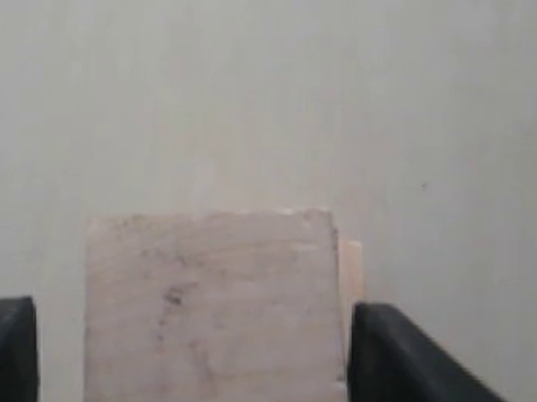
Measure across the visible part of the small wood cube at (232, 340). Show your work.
True size ≈ 4.0 cm
Opposite edges: (86, 342), (343, 340)
Apparent size = √((343 − 86)² + (342 − 340)²) = 257 px
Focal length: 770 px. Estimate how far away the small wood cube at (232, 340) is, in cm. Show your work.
Depth = focal length × true size / apparent size = 770 × 4.0 / 257 = 12.0 cm
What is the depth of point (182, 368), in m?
0.118
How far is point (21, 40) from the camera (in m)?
0.402
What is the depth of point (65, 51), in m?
0.398
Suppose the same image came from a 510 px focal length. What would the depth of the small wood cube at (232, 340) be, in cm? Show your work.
Depth = focal length × true size / apparent size = 510 × 4.0 / 257 = 7.9 cm
